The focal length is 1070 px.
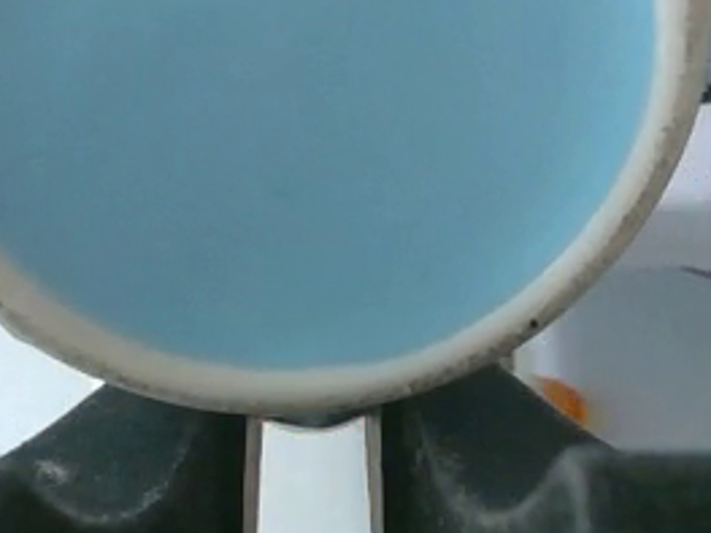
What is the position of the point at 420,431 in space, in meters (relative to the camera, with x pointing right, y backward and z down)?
(0.005, -0.084, 0.013)

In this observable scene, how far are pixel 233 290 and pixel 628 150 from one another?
0.032 m

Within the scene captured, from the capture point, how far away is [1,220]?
8.1 cm

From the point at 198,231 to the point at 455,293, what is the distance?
0.021m

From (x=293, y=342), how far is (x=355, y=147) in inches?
0.67

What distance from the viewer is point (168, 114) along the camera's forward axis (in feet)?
0.254

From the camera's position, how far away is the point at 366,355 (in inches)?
3.43

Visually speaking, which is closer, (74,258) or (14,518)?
(14,518)

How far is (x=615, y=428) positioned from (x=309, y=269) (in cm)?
77.5

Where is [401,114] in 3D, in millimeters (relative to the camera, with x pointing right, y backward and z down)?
(3, -78, -11)

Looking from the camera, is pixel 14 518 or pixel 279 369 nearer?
pixel 14 518

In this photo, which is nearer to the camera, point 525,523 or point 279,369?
point 525,523

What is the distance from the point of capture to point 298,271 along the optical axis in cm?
8.3

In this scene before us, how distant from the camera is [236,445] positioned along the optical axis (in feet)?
0.307

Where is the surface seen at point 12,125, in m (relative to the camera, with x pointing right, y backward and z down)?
(-0.026, -0.078, -0.010)

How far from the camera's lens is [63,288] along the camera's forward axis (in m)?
0.084

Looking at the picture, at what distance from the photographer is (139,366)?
0.281 feet

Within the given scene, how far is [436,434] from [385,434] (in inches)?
0.48

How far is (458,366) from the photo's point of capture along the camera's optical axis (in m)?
0.087

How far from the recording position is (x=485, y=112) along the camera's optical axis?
7.9 cm

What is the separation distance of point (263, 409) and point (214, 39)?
0.031 metres
